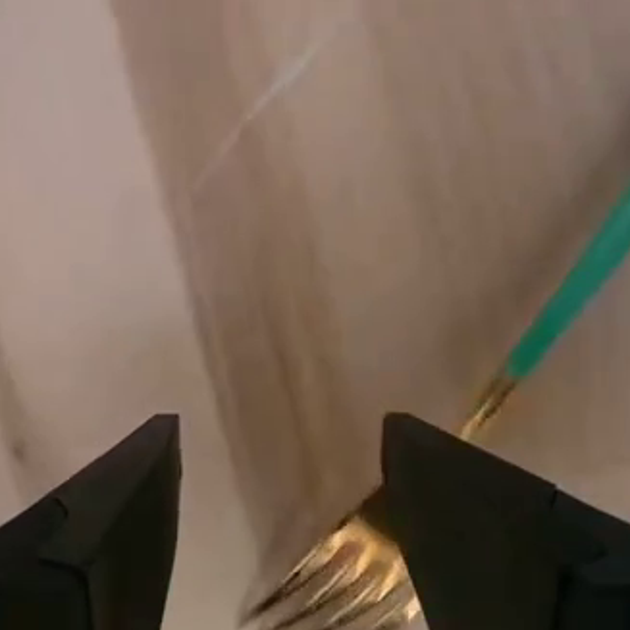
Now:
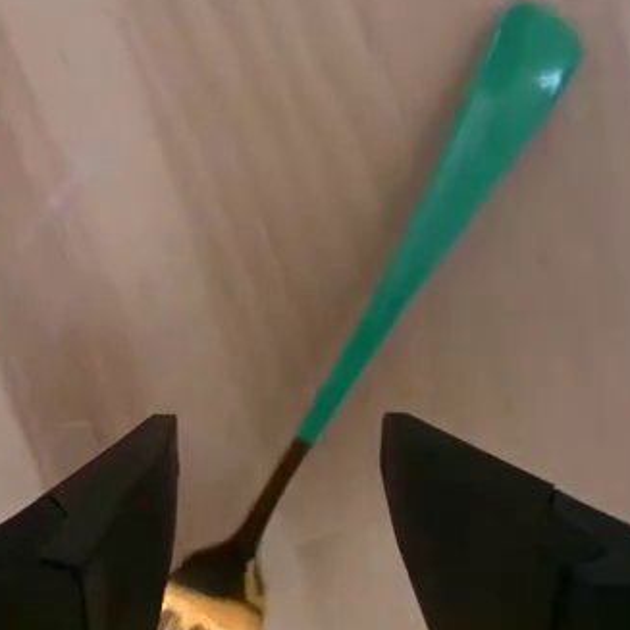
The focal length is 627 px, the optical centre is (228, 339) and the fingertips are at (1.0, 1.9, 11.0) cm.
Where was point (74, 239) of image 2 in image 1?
[274, 146]
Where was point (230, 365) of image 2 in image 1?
[428, 289]
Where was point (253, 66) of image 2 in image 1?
out of view
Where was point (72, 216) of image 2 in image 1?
[274, 120]
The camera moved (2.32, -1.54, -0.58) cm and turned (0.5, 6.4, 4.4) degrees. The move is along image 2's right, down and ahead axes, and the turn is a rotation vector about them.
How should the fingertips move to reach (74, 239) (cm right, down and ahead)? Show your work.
Same point in image 1: (274, 146)
Lens distortion: small
Corrected for the turn = (274, 146) rotated by (-0.5, -6.4, -4.4) degrees = (189, 152)
Parallax in x = 189 - 74 = 115 px
Pixels from centre = 189 - 228 = -39 px
Depth = (focal length · move right - pixels from centre · move ahead) / parallax = (627 · 2.32 - (-39) · (-0.58)) / 115 = (1454.64 - 22.62) / 115 = 1432.02 / 115 = 12.5 cm
Right of the camera = (x - centre x) · depth / focal length = (74 - 228) · 12.5 / 627 = -3.1 cm
Down from the camera = (y - centre y) · depth / focal length = (239 - 339) · 12.5 / 627 = -2.0 cm
From the fingertips = (right, down, depth) - fingertips = (-3.1, -2.0, 12.5) - (1.0, 1.9, 11.0) = (-4.1, -3.9, 1.5) cm
Would closing now pinch that exact spot? no
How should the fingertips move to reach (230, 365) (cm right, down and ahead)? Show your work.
Same point in image 1: (428, 289)
Lens distortion: small
Corrected for the turn = (428, 289) rotated by (-0.5, -6.4, -4.4) degrees = (349, 284)
Parallax in x = 349 - 230 = 119 px
Pixels from centre = 349 - 228 = 121 px
Depth = (focal length · move right - pixels from centre · move ahead) / parallax = (627 · 2.32 - 121 · (-0.58)) / 119 = (1454.64 - (-70.18)) / 119 = 1524.82 / 119 = 12.8 cm
Right of the camera = (x - centre x) · depth / focal length = (230 - 228) · 12.8 / 627 = 0.0 cm
Down from the camera = (y - centre y) · depth / focal length = (365 - 339) · 12.8 / 627 = 0.5 cm
From the fingertips = (right, down, depth) - fingertips = (0.0, 0.5, 12.8) - (1.0, 1.9, 11.0) = (-1.0, -1.4, 1.8) cm
Would closing now pinch that exact spot? no
